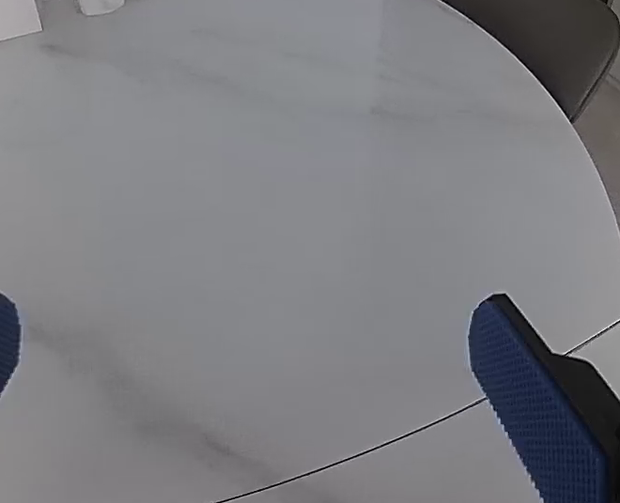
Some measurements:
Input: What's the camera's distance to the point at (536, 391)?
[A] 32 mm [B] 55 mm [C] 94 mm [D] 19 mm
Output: C
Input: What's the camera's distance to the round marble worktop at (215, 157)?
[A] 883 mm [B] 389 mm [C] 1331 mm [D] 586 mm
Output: D
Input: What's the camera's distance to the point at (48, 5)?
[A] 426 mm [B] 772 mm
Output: B
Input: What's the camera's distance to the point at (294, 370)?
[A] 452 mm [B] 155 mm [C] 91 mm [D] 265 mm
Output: A
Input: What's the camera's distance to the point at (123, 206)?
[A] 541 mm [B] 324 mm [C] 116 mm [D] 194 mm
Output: A
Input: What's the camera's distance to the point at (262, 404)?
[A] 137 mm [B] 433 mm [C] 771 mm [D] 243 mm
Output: B
